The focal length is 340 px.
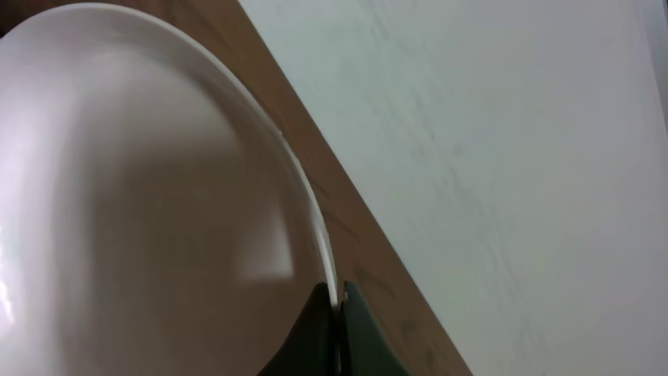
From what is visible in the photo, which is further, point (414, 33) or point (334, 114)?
point (334, 114)

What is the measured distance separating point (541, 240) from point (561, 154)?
0.132 meters

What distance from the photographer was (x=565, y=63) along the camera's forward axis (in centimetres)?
34.2

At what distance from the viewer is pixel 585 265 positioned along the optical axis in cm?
45.8

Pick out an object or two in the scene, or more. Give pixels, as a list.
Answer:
- white plate [135, 209]

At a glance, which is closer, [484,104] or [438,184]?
[484,104]

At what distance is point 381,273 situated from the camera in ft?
1.687

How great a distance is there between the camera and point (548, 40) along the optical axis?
0.336m

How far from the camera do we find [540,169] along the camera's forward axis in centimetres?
40.7

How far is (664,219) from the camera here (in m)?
0.396

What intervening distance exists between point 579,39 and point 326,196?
0.323 metres

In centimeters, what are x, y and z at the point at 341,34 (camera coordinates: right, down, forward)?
(1.3, -17.8, 39.8)

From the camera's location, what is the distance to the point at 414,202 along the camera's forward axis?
49.0cm

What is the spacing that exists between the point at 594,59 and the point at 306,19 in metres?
0.308

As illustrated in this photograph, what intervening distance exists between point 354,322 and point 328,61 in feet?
1.297

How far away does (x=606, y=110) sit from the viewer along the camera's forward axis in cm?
35.3

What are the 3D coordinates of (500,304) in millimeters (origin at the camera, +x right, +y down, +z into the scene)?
(273, 190, 542)

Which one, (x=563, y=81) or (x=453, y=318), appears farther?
(x=453, y=318)
